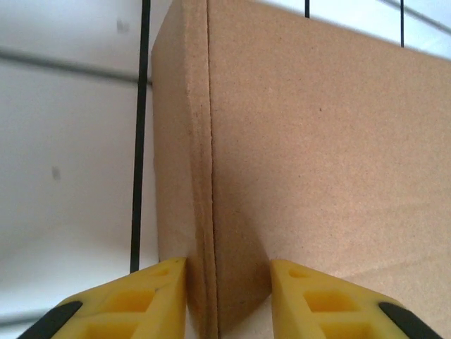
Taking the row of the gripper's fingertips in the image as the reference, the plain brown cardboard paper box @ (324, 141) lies above it.
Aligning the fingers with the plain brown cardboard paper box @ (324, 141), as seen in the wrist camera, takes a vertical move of 3.0 cm up.
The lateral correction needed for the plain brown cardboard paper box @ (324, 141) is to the right.
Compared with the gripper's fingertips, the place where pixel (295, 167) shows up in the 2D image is higher.
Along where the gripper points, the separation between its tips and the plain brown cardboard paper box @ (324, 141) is 4.6 cm.
